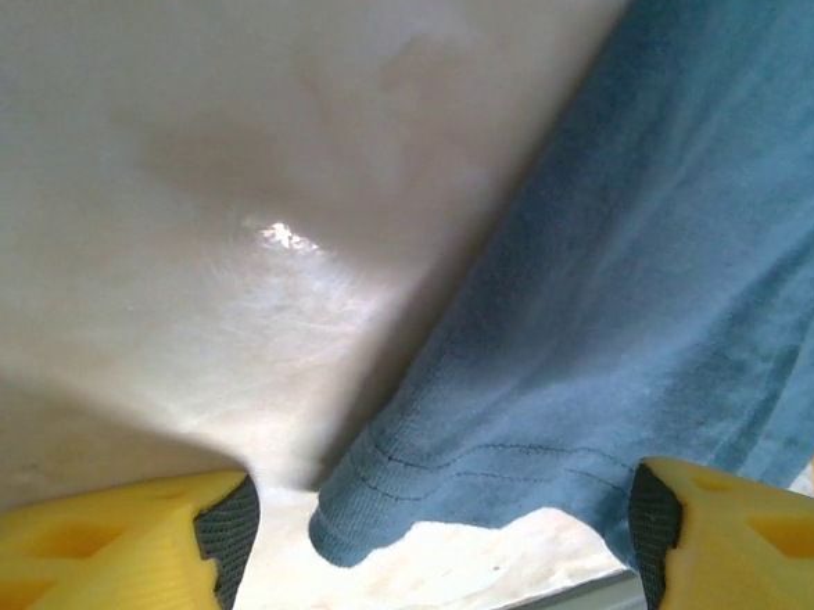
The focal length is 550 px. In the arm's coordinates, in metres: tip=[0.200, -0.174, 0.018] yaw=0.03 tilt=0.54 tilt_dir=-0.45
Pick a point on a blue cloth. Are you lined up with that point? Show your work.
Blue cloth: pixel (676, 291)
Spot straight below the gripper: (439, 480)
Error right in the image ≈ 0.052 m
Error up in the image ≈ 0.020 m
Image right, in the arm's axes = (cos(yaw), sin(yaw)) = (cos(0.03), sin(0.03)) = (1.000, 0.030)
Image up, in the arm's axes = (-sin(yaw), cos(yaw)) = (-0.030, 1.000)
Move = error right * image right + error up * image up = 0.052 * (1.000, 0.030) + 0.020 * (-0.030, 1.000) = (0.051, 0.022) m
Target = tip + move = (0.200, -0.174) + (0.051, 0.022) = (0.251, -0.152) m
Distance to move = sqrt(0.051^2 + 0.022^2) = 0.056 m
Lined up (within 0.02 m)? 0.056 >= 0.02, so no
